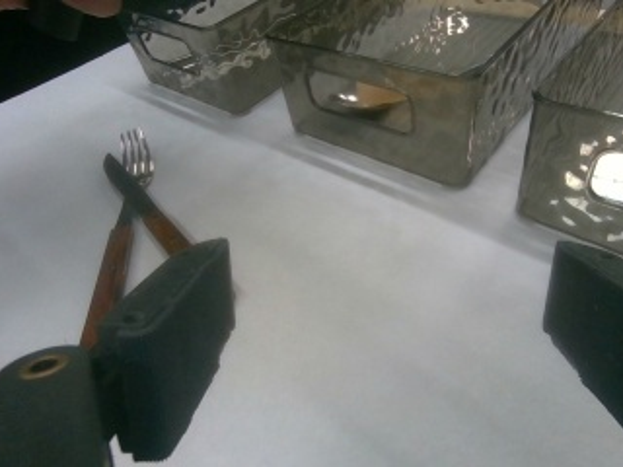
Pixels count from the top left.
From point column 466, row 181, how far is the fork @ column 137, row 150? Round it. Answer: 26 cm
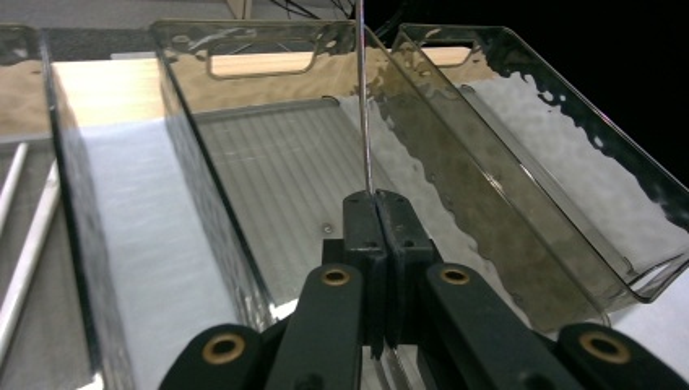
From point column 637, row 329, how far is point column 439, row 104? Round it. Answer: 24 cm
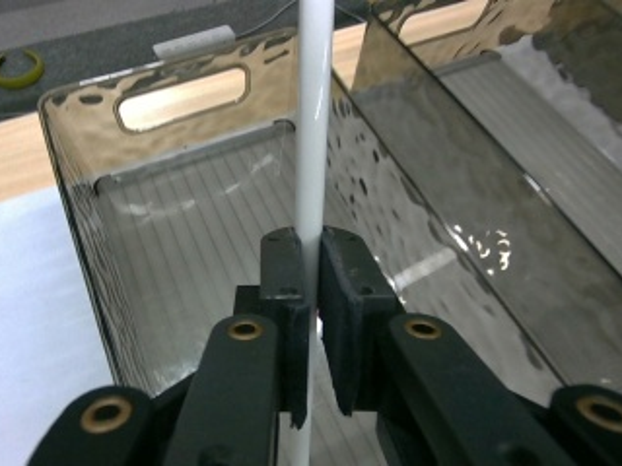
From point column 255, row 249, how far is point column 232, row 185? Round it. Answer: 5 cm
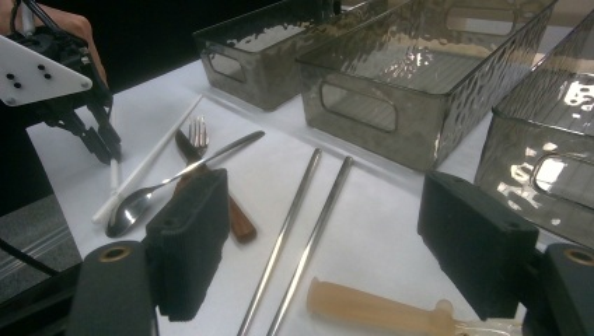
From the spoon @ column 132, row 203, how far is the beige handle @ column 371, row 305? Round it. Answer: 22 cm
